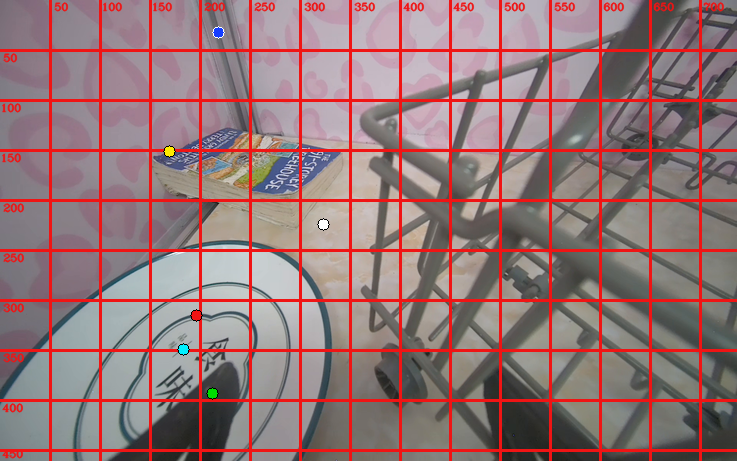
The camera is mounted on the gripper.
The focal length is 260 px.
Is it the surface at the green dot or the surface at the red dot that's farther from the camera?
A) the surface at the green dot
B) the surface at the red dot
B
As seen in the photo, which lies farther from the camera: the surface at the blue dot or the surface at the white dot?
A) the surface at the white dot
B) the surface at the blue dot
B
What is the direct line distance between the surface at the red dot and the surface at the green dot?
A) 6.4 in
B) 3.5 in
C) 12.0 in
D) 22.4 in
A
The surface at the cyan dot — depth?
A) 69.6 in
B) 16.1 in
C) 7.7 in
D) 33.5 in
C
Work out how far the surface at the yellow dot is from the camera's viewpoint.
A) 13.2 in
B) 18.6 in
A
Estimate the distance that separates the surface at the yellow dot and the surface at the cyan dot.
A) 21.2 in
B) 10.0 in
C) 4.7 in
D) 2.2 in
B
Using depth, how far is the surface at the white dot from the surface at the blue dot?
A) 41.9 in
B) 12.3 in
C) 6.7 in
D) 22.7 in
B
